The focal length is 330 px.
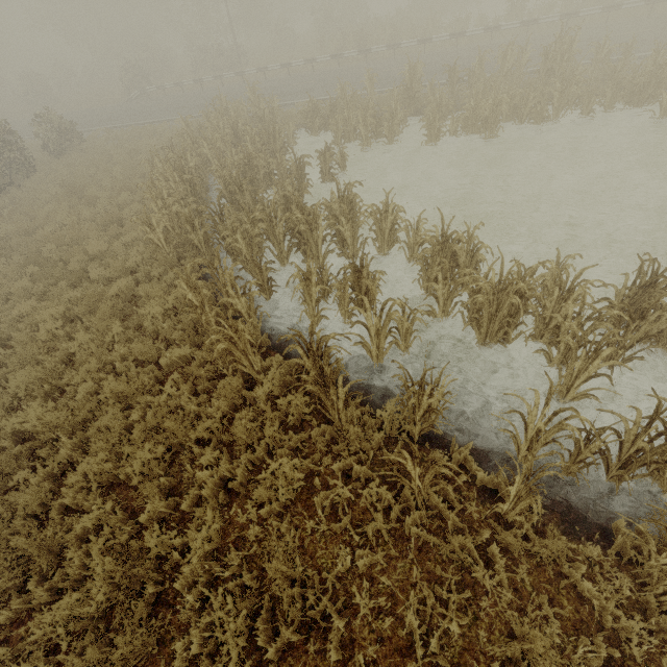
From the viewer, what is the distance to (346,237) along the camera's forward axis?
8305 mm

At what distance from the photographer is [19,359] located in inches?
299

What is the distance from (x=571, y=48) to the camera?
12.7 metres

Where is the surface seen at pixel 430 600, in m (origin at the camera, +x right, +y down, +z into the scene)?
(1.07, 2.94, 3.67)

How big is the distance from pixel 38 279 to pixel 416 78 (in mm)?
16369

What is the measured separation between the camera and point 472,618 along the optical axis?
12.2 ft

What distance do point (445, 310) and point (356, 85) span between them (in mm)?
18544

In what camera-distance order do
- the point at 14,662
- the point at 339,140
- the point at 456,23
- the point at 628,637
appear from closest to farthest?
1. the point at 628,637
2. the point at 14,662
3. the point at 339,140
4. the point at 456,23

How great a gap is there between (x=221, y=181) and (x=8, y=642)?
34.4 ft

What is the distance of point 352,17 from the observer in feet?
113

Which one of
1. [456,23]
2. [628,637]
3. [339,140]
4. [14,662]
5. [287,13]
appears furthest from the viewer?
[287,13]

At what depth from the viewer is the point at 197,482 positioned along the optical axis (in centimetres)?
523

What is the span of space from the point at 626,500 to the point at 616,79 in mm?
14706

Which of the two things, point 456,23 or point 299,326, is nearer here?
point 299,326

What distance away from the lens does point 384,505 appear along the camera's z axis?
4.52 m

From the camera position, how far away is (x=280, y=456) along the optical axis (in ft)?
17.4

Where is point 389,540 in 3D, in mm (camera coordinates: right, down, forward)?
(669, 2481, 4000)

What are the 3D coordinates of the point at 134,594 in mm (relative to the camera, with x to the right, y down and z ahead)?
(-2546, 3348, 4277)

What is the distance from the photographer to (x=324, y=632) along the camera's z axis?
3855 mm

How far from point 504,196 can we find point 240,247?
8311 mm

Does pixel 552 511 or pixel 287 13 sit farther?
pixel 287 13

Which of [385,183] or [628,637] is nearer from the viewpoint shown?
[628,637]

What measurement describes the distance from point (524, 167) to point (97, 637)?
50.2ft
